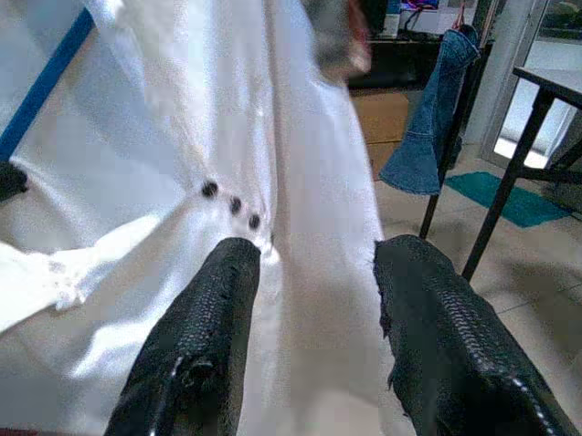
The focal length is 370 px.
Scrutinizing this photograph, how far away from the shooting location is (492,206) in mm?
932

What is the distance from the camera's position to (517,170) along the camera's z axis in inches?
34.42

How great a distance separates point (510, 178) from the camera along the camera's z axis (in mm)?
889

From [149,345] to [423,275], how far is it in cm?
5.2

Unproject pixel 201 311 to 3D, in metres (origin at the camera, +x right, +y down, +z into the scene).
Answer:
(-0.016, 0.017, 0.067)

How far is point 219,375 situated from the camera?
0.059 m

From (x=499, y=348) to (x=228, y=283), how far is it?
4.7cm

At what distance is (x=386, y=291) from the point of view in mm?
89

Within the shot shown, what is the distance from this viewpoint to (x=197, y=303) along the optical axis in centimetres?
6.9

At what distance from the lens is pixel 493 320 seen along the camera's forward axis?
0.063m

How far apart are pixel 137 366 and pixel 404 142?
2.775 feet

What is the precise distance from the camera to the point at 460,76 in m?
0.824

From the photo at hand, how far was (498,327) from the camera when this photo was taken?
62 mm

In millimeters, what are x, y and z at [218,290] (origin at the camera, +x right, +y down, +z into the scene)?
(-14, 14, 70)

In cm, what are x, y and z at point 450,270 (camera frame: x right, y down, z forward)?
(3.3, 1.1, 7.5)

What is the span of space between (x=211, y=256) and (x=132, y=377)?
0.028 meters
